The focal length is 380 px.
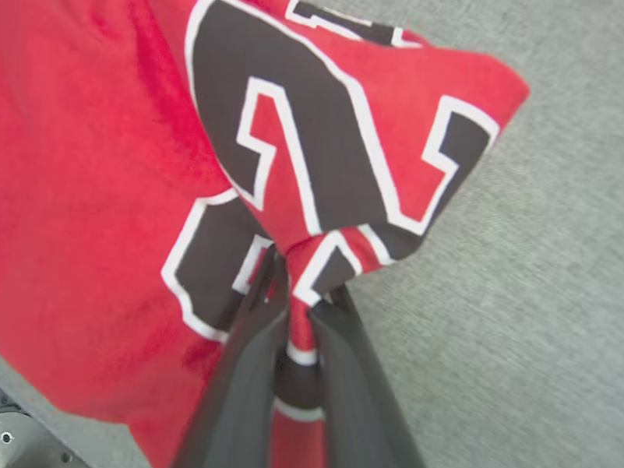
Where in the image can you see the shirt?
(17, 132)

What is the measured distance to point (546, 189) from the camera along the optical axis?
0.429 feet

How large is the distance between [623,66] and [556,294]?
80mm

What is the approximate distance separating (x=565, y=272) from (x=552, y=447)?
0.190 ft

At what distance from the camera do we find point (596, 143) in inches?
5.14

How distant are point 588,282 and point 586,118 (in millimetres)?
54

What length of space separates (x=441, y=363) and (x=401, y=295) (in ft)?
0.09

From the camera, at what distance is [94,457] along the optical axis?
5.86 inches

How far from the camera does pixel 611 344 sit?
13.0cm

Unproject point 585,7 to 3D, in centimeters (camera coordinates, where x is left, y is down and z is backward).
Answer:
(-9.4, -7.8, -13.2)

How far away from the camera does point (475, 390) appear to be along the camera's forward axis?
13.4 cm

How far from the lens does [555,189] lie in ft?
0.43

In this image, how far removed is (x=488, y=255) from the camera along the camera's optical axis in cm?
13.2

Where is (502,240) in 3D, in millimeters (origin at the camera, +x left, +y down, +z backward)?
(-63, 2, -132)

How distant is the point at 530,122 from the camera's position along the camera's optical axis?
131 mm
